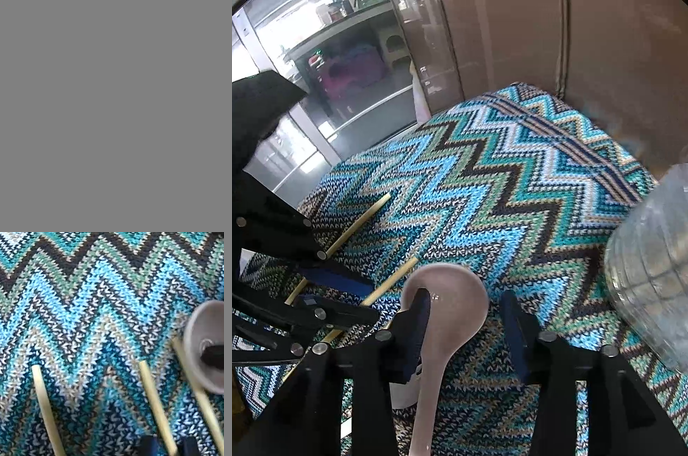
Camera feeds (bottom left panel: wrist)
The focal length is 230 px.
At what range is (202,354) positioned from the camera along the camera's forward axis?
0.108 metres

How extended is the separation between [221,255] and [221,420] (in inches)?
4.63

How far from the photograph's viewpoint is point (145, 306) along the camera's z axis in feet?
0.440

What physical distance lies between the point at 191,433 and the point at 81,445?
0.062m

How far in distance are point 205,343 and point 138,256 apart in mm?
75

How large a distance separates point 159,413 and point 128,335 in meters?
0.047

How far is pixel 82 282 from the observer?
0.465 feet

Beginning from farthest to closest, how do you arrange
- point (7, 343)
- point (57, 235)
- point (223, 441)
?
point (57, 235), point (7, 343), point (223, 441)

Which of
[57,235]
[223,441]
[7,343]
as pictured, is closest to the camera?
[223,441]

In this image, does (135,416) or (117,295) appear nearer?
(135,416)

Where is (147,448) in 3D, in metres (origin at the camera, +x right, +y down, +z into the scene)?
(0.015, 0.049, 0.098)

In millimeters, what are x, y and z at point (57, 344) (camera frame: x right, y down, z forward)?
(-32, 0, 130)

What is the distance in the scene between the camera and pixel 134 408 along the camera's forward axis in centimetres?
11.8

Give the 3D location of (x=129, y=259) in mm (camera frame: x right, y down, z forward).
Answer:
(9, -57, 146)

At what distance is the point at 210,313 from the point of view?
11.8 cm

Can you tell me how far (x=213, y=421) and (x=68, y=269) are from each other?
13.2 cm

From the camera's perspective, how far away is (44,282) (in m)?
0.145

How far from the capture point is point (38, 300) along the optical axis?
14.1 cm

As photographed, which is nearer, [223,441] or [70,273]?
[223,441]

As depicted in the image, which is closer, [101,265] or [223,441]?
[223,441]

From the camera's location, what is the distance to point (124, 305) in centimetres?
13.6

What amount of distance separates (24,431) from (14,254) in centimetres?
12.5

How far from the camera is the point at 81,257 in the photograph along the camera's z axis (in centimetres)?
14.8
